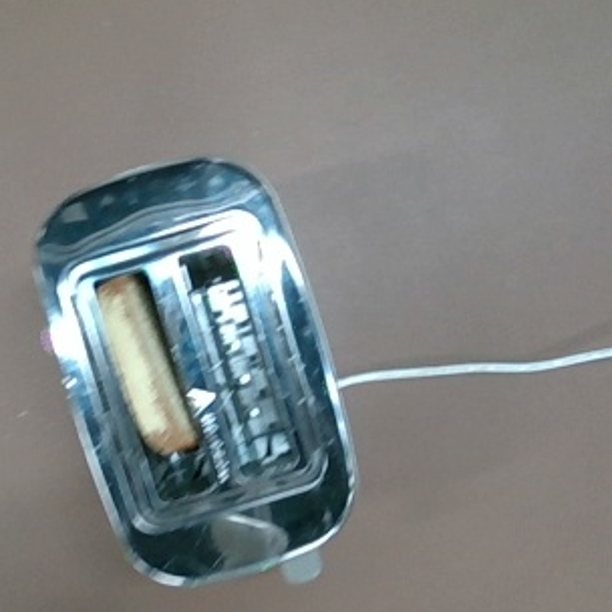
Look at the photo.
Which is the smaller object in reality, the toaster or the bread?
The bread.
Left or right: in which direction does the bread need to move to be horizontally centred, with the camera kept still?
Right.
